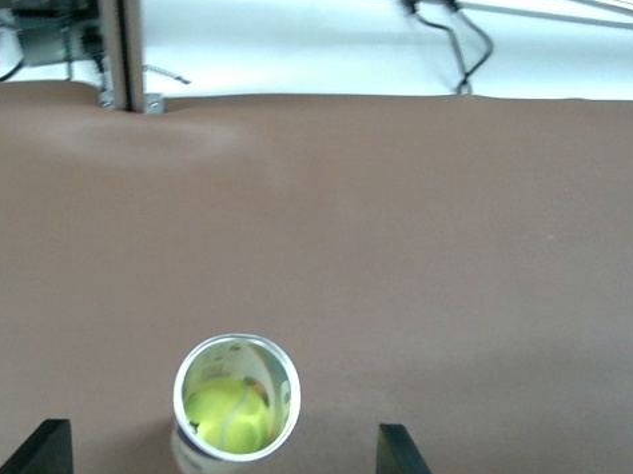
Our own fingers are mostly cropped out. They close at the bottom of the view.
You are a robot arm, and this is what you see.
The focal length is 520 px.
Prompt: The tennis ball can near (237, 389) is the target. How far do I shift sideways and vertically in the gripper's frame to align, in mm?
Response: 5 mm to the left / 53 mm down

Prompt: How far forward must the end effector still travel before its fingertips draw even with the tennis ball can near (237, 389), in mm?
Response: 212 mm

